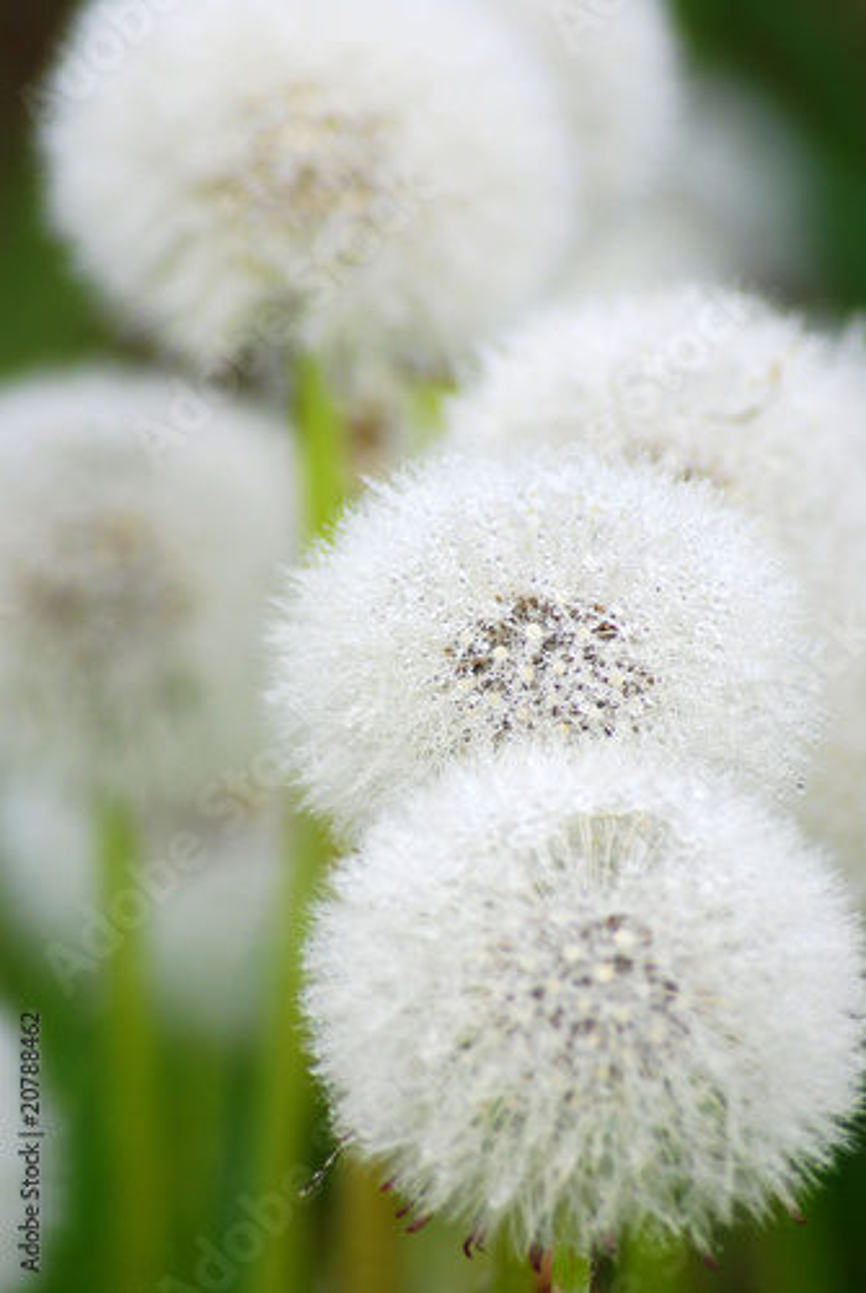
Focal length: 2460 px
How long is the brown seed cluster seen at (554,671) please in meters?
Answer: About 0.016 metres
How long is the dandelion seed seen at (526,650) please in meters?
Answer: About 0.042 metres
Give me the depth of the dandelion seed seen at (526,650). (Unit: meters)
Answer: About 0.193 metres
Which is closest to the camera between the green stem seen at (319,446) and the brown seed cluster seen at (554,671)?
Answer: The brown seed cluster
